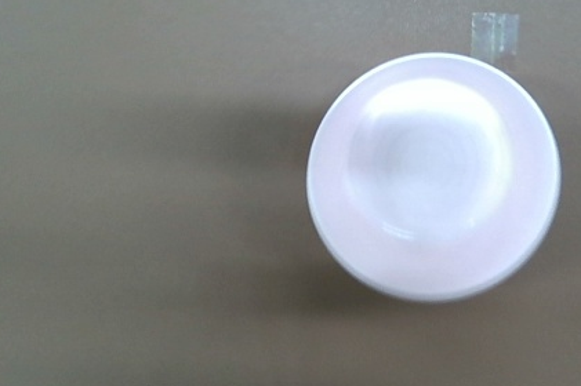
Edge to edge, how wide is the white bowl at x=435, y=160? 5.0 in
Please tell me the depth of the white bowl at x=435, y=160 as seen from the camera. 11.5 in
